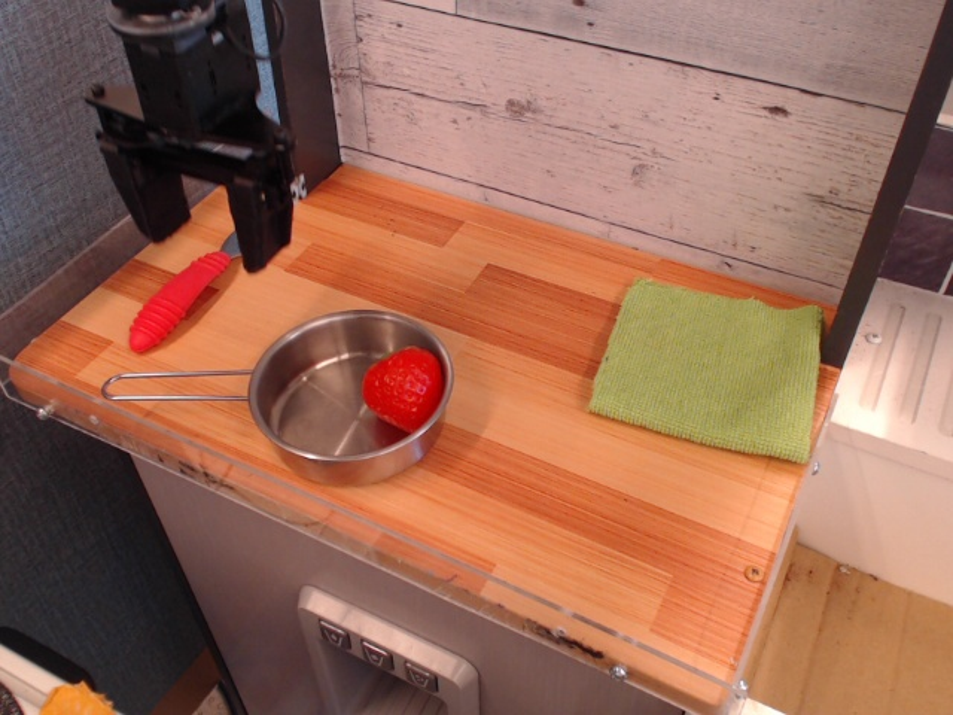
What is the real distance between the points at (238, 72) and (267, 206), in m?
0.057
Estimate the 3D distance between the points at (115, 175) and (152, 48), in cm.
7.4
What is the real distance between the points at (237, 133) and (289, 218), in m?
0.049
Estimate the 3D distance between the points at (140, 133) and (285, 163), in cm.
7.8
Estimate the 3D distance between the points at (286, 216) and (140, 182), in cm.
6.6
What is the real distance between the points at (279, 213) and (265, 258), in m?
0.023
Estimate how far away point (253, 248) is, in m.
0.391
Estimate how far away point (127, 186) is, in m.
0.400
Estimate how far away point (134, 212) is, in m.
0.411
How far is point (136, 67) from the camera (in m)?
0.355
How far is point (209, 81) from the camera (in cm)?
36.1
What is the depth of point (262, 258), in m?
0.396
